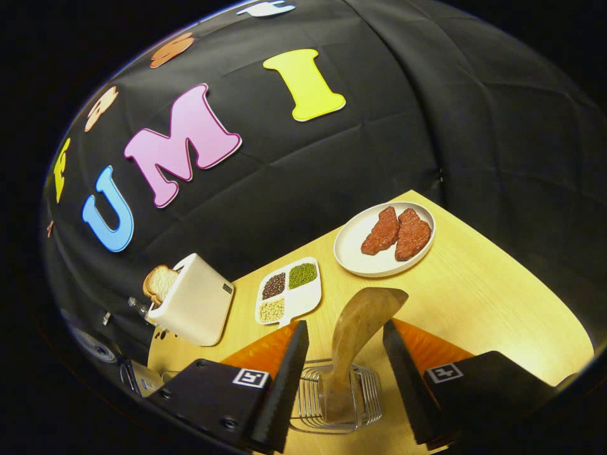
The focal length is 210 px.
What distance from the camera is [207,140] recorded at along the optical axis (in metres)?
0.478

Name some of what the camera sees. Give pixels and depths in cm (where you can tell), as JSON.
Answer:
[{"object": "counter", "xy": [491, 297], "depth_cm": 15.6}, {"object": "wire holder", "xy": [369, 395]}]

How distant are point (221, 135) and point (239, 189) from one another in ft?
0.620

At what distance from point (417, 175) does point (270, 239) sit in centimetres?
56.1

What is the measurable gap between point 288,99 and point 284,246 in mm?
511

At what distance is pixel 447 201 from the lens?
0.647 m

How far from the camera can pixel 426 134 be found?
1.792 ft

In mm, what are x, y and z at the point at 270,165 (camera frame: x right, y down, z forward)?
(-98, -196, 540)

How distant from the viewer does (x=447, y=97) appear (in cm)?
38.9

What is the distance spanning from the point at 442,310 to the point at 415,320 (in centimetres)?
4.0

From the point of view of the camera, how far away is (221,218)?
581 mm

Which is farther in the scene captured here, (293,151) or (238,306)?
(293,151)

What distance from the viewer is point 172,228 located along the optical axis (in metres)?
0.564

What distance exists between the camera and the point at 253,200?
1.882ft

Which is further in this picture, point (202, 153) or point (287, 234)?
point (287, 234)

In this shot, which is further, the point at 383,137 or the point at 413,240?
the point at 383,137

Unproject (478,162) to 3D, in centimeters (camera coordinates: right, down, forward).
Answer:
(56.1, -25.8, 44.8)

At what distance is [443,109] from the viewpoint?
1.416 ft
